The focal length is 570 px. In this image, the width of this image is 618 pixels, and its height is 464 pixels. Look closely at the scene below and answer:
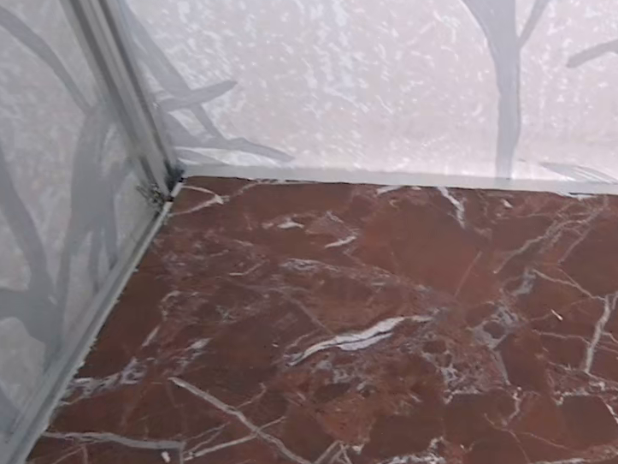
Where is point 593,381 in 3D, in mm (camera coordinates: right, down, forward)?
(231, 117, 433)

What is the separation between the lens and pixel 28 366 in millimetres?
595

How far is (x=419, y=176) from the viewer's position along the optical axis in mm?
633

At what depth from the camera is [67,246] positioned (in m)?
0.632

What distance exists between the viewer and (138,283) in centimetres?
60.0

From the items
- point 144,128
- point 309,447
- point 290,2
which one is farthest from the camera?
point 144,128

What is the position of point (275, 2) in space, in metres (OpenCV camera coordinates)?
(-0.026, -0.205, 0.573)

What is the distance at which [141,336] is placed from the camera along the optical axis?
0.558 m

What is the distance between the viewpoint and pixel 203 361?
529 mm

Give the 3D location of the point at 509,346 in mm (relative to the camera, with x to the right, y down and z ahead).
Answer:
(170, 92, 472)

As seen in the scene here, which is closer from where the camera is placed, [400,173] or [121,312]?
[121,312]

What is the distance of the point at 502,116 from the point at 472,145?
48 millimetres

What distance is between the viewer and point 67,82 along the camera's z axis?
2.018ft

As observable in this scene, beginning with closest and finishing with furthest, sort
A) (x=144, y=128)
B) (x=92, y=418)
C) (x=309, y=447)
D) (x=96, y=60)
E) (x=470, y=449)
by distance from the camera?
(x=470, y=449) < (x=309, y=447) < (x=92, y=418) < (x=96, y=60) < (x=144, y=128)

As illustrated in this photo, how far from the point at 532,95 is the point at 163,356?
411 mm

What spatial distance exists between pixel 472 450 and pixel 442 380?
0.196 ft

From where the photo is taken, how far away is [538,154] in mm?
603

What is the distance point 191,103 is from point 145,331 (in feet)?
0.786

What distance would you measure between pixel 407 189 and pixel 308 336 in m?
0.192

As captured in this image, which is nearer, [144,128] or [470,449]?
[470,449]

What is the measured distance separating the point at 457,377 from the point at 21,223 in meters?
0.388

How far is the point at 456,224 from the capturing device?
577mm

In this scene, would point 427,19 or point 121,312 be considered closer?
point 427,19
